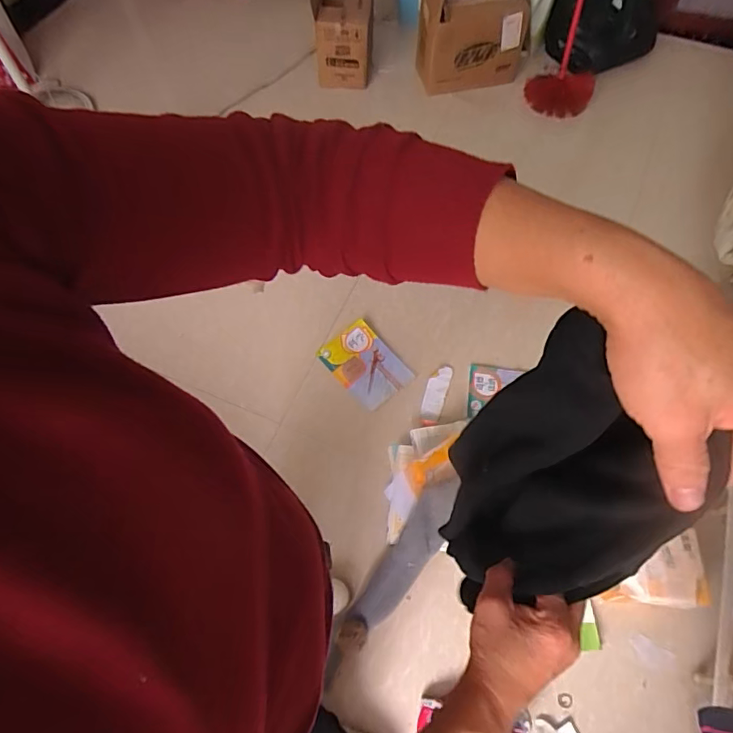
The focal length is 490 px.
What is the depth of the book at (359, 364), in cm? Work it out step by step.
Opposite edges: (335, 335), (392, 396)
Real size ≈ 25.5 cm
Size in pixels = √((392 - 335)² + (396 - 335)²) = 83 px
Distance = focal length × real size / size in pixels = 490 × 25.5 / 83 = 150.5 cm
